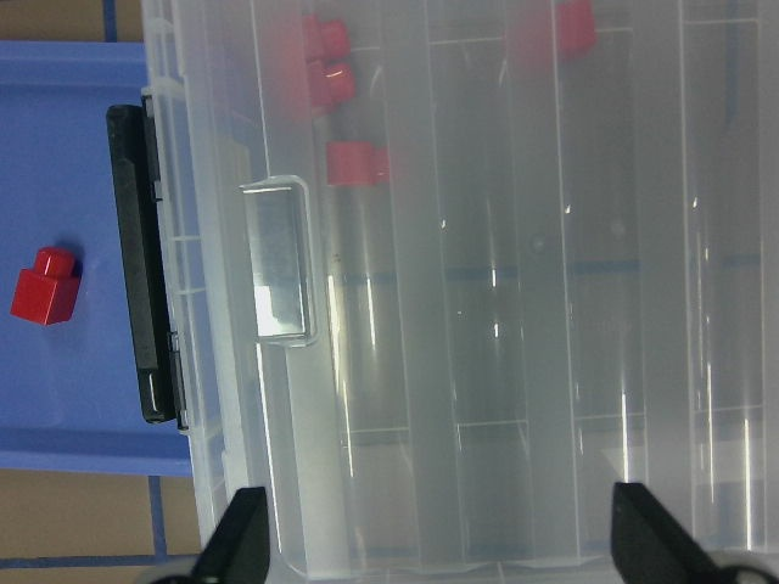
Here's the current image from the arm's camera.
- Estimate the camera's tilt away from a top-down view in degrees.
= 6
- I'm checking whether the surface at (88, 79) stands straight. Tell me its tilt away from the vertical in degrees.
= 48
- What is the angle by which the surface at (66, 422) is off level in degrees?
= 1
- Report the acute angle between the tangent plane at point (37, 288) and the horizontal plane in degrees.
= 9
